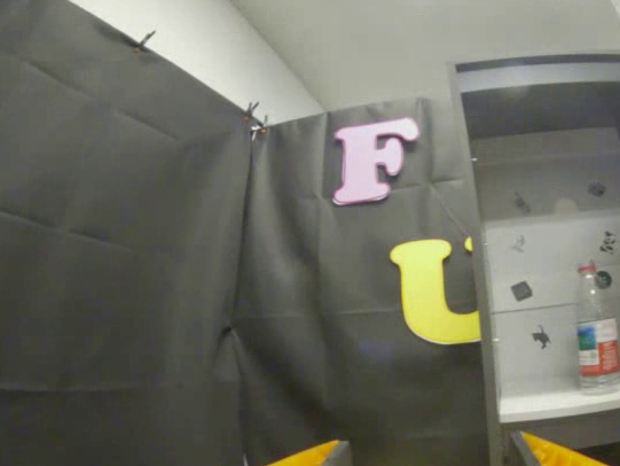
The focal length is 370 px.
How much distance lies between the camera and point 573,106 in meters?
0.570

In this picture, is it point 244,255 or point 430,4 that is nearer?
point 244,255

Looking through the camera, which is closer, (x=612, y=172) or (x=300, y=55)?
(x=612, y=172)

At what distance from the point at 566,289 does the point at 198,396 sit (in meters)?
1.006

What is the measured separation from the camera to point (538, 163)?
72.4 centimetres

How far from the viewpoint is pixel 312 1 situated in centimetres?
190.9

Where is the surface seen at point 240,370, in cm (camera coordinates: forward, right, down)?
(110.7, -25.3, 48.4)

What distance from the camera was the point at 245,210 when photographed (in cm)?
129.4

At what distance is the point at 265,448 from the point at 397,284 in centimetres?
77.6

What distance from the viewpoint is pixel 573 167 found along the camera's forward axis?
2.217 feet

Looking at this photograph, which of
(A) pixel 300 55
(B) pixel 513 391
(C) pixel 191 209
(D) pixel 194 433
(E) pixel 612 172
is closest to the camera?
(B) pixel 513 391

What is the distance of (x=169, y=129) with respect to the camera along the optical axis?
1.078 m

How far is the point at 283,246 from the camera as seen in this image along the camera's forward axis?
1.174 meters

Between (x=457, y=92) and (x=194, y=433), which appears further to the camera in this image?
(x=194, y=433)

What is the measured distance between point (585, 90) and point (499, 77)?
0.174 m

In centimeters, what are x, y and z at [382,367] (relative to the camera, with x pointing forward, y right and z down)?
(92.4, 18.0, 41.7)

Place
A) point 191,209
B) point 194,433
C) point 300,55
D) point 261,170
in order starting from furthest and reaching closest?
point 300,55 > point 261,170 > point 191,209 > point 194,433

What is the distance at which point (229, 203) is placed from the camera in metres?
1.262

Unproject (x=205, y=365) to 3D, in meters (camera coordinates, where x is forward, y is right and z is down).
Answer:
(0.999, -0.334, 0.422)

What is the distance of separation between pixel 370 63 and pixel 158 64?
1879 mm

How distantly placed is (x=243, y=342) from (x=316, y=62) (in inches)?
91.65

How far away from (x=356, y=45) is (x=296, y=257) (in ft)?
6.478

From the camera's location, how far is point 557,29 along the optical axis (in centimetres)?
164.5
